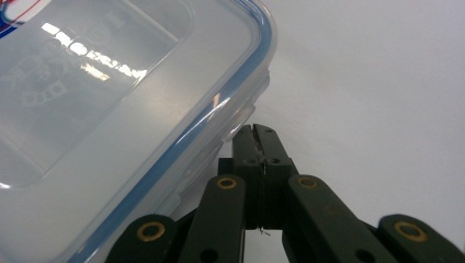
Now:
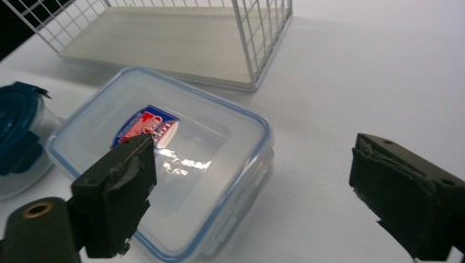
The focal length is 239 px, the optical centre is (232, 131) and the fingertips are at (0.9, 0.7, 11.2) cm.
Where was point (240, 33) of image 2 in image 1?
out of view
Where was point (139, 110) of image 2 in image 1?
out of view
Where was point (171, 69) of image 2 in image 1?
out of view
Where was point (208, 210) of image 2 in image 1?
[132, 176]
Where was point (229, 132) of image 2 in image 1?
[186, 25]
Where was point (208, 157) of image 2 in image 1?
[142, 62]
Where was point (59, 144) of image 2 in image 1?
out of view
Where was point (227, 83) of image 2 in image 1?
out of view
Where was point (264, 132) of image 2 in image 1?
[260, 39]
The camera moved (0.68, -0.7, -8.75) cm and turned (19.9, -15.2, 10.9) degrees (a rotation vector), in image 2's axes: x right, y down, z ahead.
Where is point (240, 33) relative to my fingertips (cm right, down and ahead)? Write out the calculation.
In image 1: out of view, so can't triangulate
Depth by eye ≈ 22.5 cm
Right of the camera = (x - centre x) · depth / focal length = (240 - 232) · 22.5 / 239 = 0.8 cm
Down from the camera = (y - centre y) · depth / focal length = (33 - 131) · 22.5 / 239 = -9.2 cm
Offset = (right, down, depth) - fingertips = (0.8, -9.2, 22.5) - (0.9, 0.7, 11.2) = (-0.1, -9.9, 11.3) cm
Between the fingers? no
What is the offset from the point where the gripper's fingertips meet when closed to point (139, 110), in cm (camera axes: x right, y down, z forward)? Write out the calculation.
In image 1: out of view, so can't triangulate
Depth by eye ≈ 22.0 cm
Right of the camera = (x - centre x) · depth / focal length = (139 - 232) · 22.0 / 239 = -8.6 cm
Down from the camera = (y - centre y) · depth / focal length = (110 - 131) · 22.0 / 239 = -1.9 cm
Offset = (right, down, depth) - fingertips = (-8.6, -1.9, 22.0) - (0.9, 0.7, 11.2) = (-9.5, -2.6, 10.8) cm
Between the fingers? no
